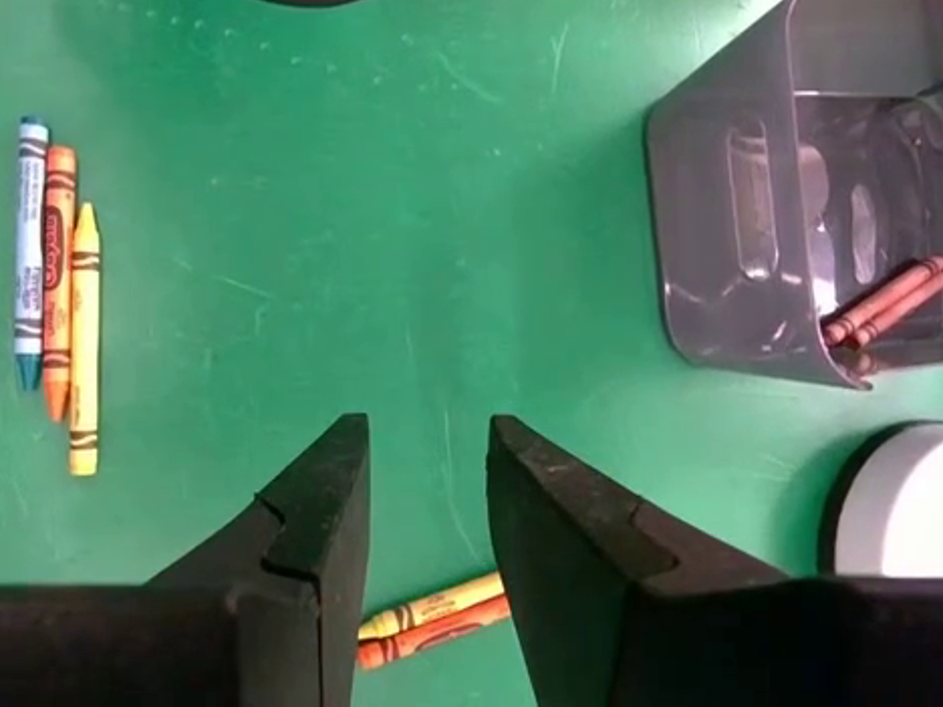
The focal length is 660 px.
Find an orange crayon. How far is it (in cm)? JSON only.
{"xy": [63, 162], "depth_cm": 22.1}
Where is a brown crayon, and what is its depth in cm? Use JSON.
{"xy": [921, 270], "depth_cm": 31.2}
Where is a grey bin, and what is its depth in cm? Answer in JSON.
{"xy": [837, 152], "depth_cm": 31.5}
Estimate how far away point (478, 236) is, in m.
0.267
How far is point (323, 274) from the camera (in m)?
0.250
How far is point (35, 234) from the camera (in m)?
0.218
